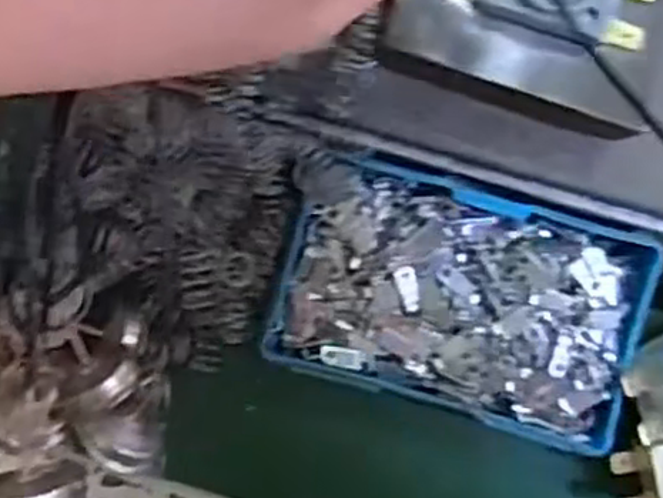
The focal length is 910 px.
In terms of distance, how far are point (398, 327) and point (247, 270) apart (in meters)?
0.053

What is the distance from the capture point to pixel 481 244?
30.3cm

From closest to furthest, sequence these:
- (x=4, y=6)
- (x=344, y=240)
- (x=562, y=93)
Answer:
(x=4, y=6)
(x=562, y=93)
(x=344, y=240)

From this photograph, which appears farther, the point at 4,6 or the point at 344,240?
the point at 344,240

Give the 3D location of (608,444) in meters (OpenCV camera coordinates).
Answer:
(0.086, 0.060, 0.304)

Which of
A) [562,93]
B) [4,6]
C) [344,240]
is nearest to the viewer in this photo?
[4,6]

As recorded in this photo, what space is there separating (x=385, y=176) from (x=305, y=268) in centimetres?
4.0

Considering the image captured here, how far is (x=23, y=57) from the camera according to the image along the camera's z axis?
0.458 feet

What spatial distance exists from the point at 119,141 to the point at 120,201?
0.063ft

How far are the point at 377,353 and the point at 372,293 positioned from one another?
0.019 metres

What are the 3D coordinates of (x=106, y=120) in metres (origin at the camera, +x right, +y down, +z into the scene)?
(-0.071, -0.041, 0.283)

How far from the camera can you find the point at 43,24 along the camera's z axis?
13.7 cm

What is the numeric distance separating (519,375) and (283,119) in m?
0.111

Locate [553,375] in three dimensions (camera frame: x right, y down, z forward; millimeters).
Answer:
(70, 39, 302)

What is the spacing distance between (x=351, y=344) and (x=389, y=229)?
0.128ft

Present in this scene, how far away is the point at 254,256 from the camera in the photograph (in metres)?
0.293

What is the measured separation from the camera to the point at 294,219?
0.961 feet

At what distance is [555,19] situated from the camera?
0.846 ft

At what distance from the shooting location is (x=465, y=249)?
11.94 inches

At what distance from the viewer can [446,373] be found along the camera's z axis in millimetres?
302

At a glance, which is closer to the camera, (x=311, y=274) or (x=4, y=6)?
(x=4, y=6)

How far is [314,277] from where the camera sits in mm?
300
